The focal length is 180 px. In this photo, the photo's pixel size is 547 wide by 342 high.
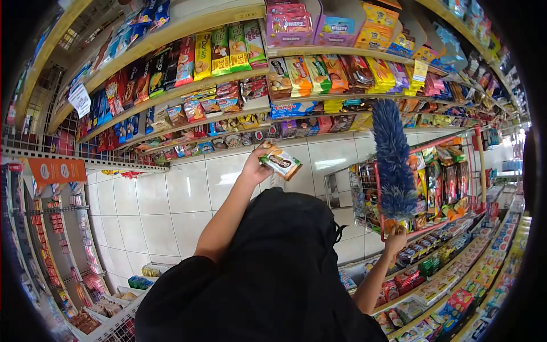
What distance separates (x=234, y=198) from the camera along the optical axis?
15.94 inches

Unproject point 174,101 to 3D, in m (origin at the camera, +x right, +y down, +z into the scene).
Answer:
(-0.422, -0.315, 0.669)

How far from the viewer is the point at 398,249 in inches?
16.25

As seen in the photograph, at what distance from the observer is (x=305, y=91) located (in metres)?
0.540

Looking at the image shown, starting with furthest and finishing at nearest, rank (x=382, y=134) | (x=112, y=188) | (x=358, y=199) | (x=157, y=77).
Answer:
(x=112, y=188)
(x=358, y=199)
(x=382, y=134)
(x=157, y=77)

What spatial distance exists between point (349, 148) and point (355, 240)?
733mm

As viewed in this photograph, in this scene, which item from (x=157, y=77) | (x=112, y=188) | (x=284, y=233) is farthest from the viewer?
(x=112, y=188)

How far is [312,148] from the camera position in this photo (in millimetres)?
1269

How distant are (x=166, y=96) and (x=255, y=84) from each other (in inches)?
13.86

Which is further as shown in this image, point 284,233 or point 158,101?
point 158,101

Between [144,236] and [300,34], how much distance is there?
183.9cm

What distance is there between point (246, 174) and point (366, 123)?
3.139 ft

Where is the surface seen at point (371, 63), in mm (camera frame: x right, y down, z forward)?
(361, -373, 448)

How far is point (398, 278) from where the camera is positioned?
773 mm

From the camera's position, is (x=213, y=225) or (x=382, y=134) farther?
(x=382, y=134)

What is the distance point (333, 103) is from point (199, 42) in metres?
0.627

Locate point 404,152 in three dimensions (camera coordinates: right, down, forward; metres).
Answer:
(0.450, -0.061, 0.449)

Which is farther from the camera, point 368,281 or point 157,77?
point 157,77

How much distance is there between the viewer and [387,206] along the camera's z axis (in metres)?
0.477

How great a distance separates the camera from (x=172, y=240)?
4.160 feet

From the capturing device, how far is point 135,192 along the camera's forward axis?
50.92 inches

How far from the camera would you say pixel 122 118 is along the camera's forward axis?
0.457m

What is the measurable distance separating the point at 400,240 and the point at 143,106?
0.960 metres
